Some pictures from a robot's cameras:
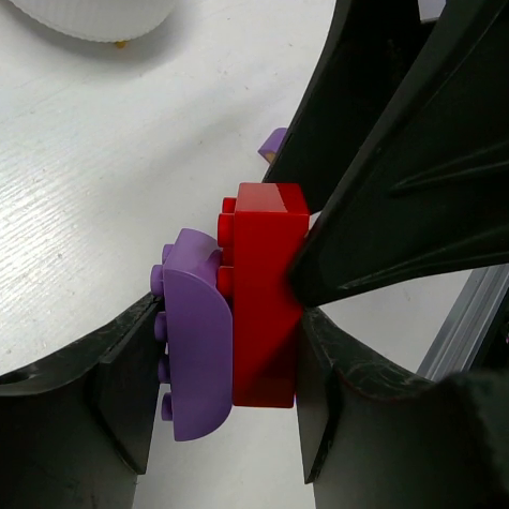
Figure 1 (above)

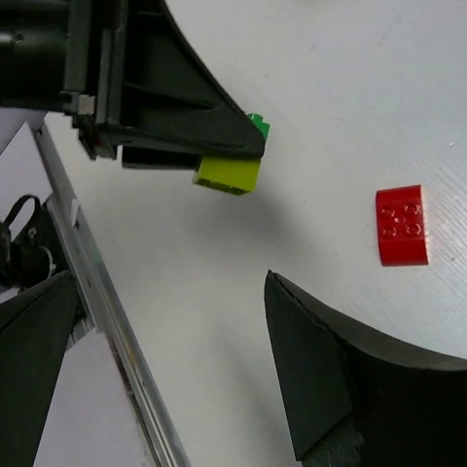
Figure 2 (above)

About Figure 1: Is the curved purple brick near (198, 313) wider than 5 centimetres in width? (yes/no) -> no
